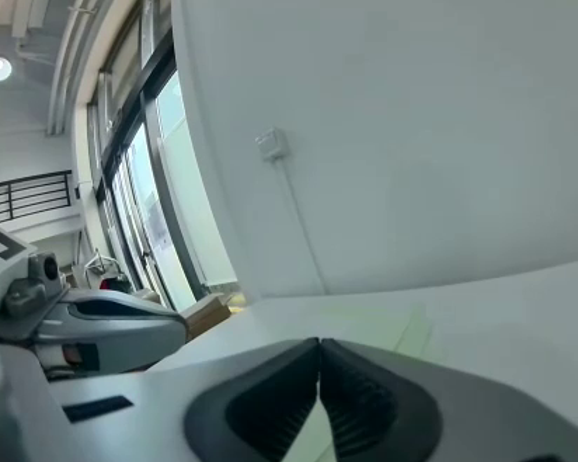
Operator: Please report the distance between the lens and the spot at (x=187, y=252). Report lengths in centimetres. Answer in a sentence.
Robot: The z-distance from the camera to the spot at (x=187, y=252) is 165.8 centimetres.
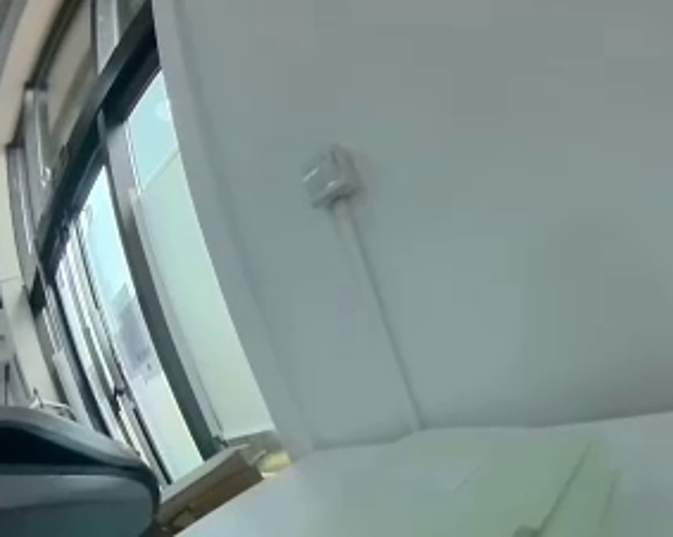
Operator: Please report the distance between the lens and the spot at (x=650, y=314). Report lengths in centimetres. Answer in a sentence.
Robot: The z-distance from the camera to the spot at (x=650, y=314) is 37.0 centimetres.
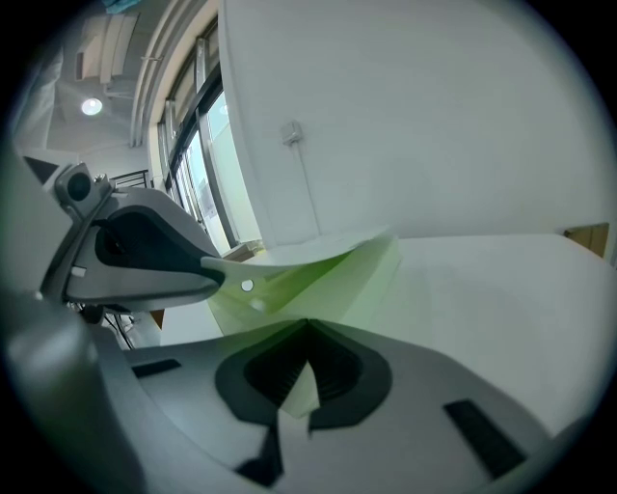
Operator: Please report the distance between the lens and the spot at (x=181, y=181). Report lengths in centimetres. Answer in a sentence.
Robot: The z-distance from the camera to the spot at (x=181, y=181) is 191.6 centimetres.
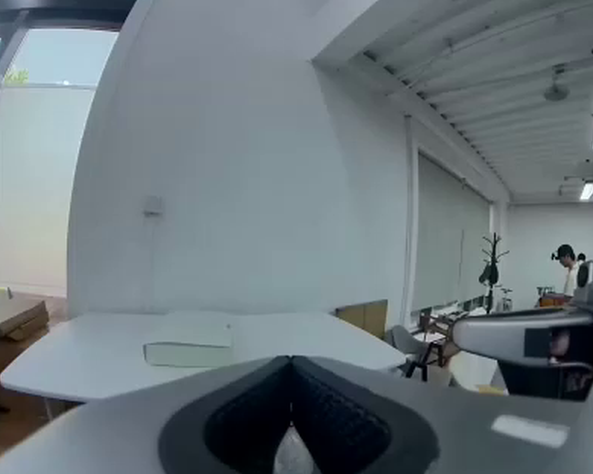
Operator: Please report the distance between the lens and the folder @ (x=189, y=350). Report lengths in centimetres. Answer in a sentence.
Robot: The z-distance from the camera to the folder @ (x=189, y=350) is 54.2 centimetres.
